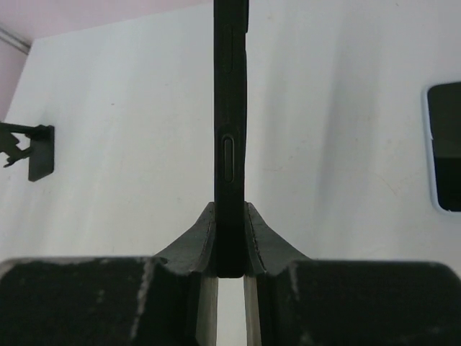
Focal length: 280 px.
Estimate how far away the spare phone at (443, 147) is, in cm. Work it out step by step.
Real size ≈ 14.1 cm
Opposite edges: (443, 83), (443, 209)
Apparent size = 209 − 83 = 126 px
Distance from the camera = focal length × real size ÷ apparent size = 280 × 14.1 ÷ 126 = 31.3 cm
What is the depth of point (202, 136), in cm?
44.4
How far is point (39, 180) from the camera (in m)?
0.588
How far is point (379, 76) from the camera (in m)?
0.354
